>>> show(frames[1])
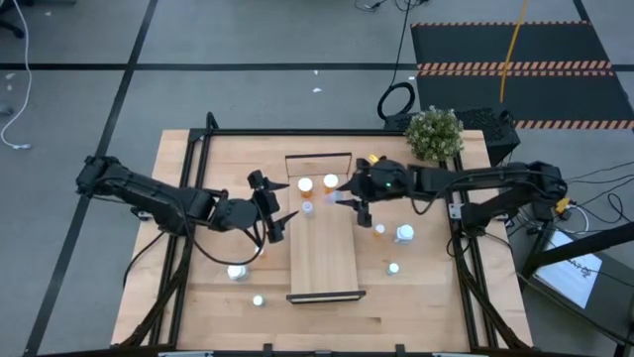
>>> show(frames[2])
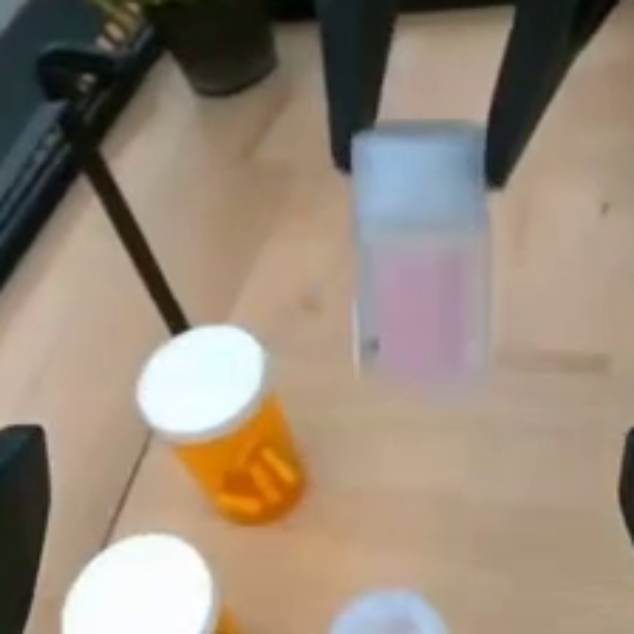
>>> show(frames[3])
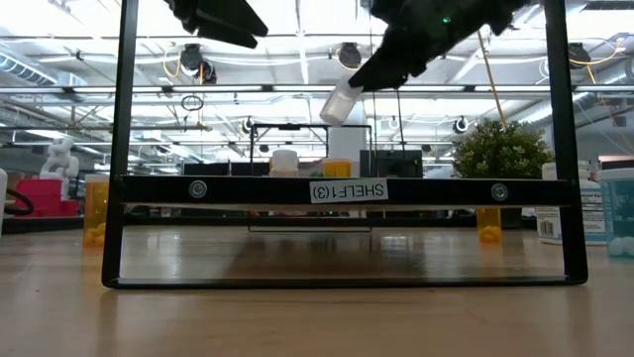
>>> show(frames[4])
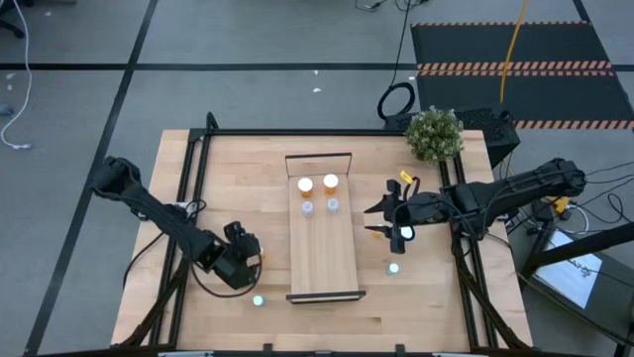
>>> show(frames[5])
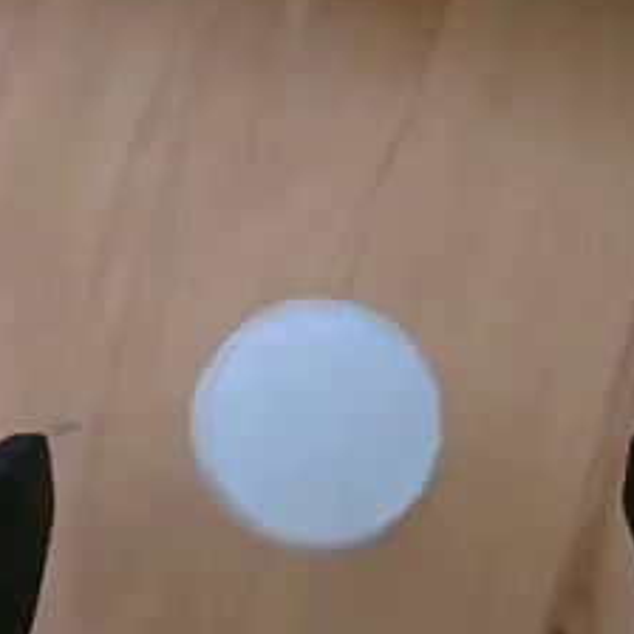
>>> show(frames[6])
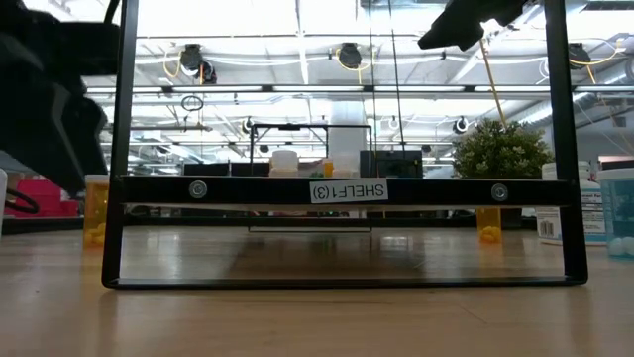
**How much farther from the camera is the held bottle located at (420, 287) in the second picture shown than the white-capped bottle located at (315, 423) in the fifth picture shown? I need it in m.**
0.11m

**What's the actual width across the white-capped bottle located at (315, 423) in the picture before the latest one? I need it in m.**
About 0.03m

